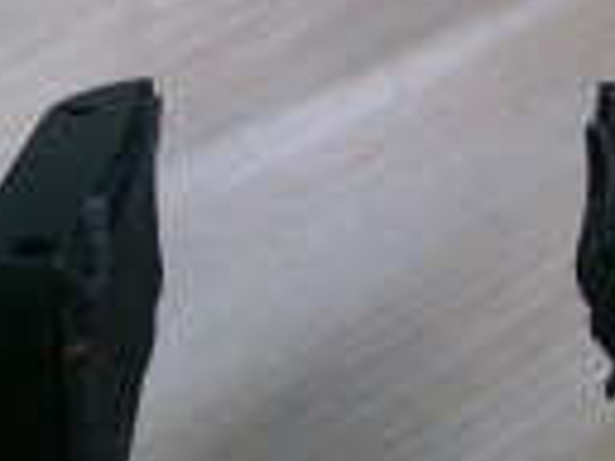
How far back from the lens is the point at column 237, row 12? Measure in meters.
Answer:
The camera is 0.161 m from the point at column 237, row 12.
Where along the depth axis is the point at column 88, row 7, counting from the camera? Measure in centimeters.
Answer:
Estimated at 16.0 cm.
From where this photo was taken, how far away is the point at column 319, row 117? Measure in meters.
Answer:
Approximately 0.154 m.
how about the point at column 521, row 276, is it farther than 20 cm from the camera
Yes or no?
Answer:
no
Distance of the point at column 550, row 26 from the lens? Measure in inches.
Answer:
About 6.4 in.
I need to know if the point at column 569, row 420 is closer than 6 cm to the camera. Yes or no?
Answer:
no
